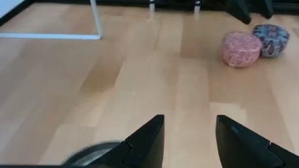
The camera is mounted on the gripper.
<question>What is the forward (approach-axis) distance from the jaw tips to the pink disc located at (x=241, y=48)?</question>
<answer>23.9cm</answer>
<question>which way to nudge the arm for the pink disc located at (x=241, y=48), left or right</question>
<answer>right</answer>
